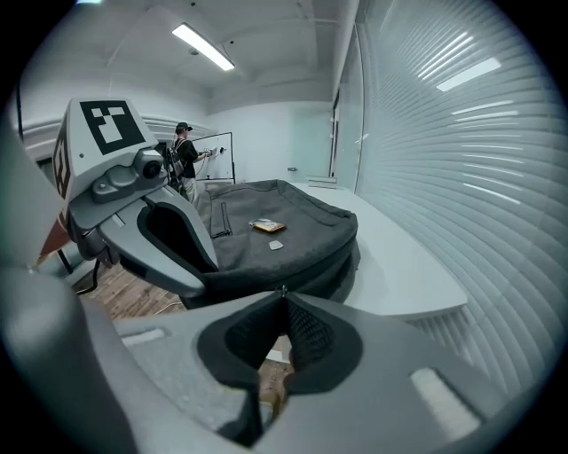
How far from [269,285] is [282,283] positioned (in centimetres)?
1.2

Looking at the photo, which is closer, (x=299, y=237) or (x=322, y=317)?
(x=322, y=317)

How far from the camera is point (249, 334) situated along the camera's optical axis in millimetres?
62

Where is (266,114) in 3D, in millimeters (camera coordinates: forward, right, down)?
(2539, -437, -2605)

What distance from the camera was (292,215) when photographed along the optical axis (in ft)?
1.009

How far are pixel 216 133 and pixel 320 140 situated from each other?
8.873 feet

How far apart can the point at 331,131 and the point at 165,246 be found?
326.9 cm

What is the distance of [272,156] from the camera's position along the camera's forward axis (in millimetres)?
2887

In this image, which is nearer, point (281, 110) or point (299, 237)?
point (299, 237)

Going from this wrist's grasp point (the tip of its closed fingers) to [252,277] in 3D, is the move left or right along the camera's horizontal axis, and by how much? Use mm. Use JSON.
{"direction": "left", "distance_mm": 21}

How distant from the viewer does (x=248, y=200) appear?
14.43 inches

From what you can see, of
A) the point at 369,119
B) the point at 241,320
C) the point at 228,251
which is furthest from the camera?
the point at 369,119

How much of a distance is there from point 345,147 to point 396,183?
107.6cm

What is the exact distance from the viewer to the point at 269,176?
121.59 inches

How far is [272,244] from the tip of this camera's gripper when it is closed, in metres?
0.109

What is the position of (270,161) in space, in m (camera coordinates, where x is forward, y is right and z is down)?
(2.952, -0.361, -1.545)

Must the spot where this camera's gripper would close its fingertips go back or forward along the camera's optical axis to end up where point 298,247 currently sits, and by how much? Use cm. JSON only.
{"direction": "forward", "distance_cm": 8.6}

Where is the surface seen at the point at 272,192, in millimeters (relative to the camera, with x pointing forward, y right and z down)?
(439, -46, -116)

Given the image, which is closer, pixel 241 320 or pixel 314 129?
pixel 241 320

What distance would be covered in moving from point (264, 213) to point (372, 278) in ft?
0.883

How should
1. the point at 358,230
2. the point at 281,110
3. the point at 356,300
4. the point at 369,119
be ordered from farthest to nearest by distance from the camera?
the point at 281,110 > the point at 369,119 > the point at 358,230 > the point at 356,300

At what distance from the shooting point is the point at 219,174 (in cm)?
258.4

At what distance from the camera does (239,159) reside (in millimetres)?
3078

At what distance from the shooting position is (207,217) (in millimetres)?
287

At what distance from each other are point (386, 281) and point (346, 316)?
0.557ft

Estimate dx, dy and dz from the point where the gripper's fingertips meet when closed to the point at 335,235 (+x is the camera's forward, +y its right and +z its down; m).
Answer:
(0.044, 0.065, -0.043)

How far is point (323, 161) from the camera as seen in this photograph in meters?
2.686
